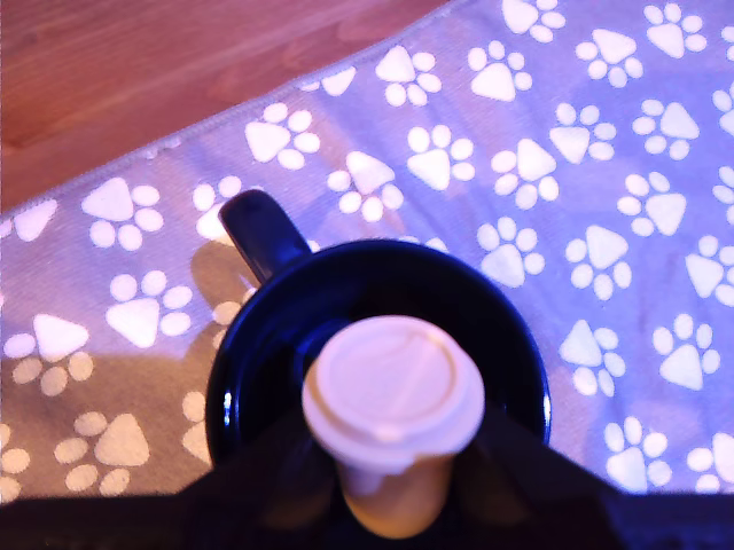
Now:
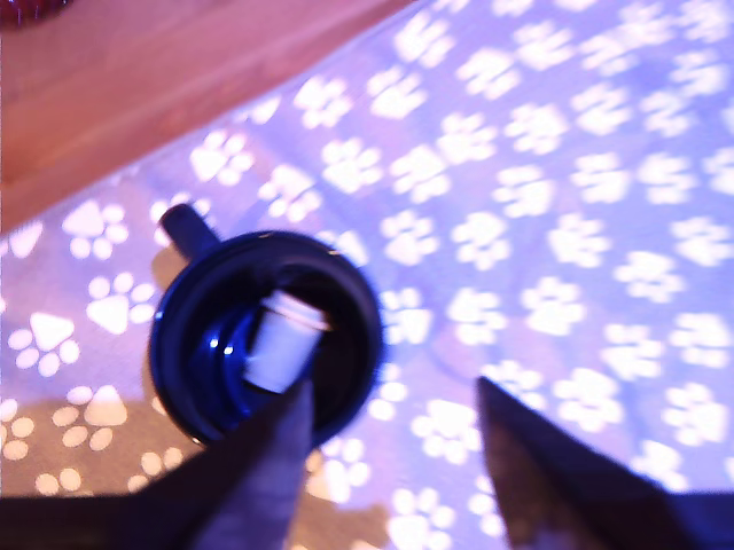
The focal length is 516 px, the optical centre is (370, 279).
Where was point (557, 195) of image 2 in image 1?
[695, 212]
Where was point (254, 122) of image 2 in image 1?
[325, 93]
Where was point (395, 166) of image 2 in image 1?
[496, 161]
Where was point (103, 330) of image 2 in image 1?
[126, 342]
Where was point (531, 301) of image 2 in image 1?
[662, 344]
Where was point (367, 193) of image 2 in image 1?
[461, 191]
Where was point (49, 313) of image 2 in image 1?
[59, 315]
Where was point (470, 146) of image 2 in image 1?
[589, 142]
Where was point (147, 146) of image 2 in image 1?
[193, 114]
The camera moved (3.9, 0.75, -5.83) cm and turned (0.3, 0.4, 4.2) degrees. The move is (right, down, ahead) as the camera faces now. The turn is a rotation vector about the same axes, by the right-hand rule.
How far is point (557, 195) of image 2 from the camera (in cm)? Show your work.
Match in image 1: (695, 212)
Lens distortion: small
Without the rotation = (695, 212) rotated by (-0.3, -0.4, -4.2) degrees = (684, 192)
Disparity in x = 684 - 557 = 127 px
Pixels from centre = 684 - 370 = 314 px
Depth = (focal length * move right - pixels from centre * move ahead) / disparity = (516 * 3.9 - 314 * (-5.83)) / 127 = (2012.4 - (-1830.62)) / 127 = 3843.02 / 127 = 30.3 cm
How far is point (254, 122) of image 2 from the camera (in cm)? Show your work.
Match in image 1: (325, 93)
Lens distortion: small
Without the rotation = (325, 93) rotated by (-0.3, -0.4, -4.2) degrees = (308, 100)
Disparity in x = 308 - 254 = 54 px
Pixels from centre = 308 - 370 = -62 px
Depth = (focal length * move right - pixels from centre * move ahead) / disparity = (516 * 3.9 - (-62) * (-5.83)) / 54 = (2012.4 - 361.46) / 54 = 1650.94 / 54 = 30.6 cm
